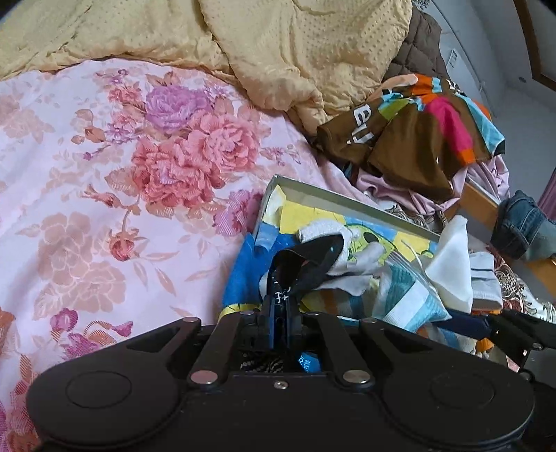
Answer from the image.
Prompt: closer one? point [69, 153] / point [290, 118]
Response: The closer one is point [69, 153].

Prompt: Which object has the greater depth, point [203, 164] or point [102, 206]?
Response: Point [203, 164] is further.

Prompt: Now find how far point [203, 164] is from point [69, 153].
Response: ~0.196 m

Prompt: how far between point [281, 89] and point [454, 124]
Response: My estimate is 0.378 m.

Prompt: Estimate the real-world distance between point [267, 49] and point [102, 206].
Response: About 0.607 m, straight-line.

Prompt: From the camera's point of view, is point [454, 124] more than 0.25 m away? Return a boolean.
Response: true

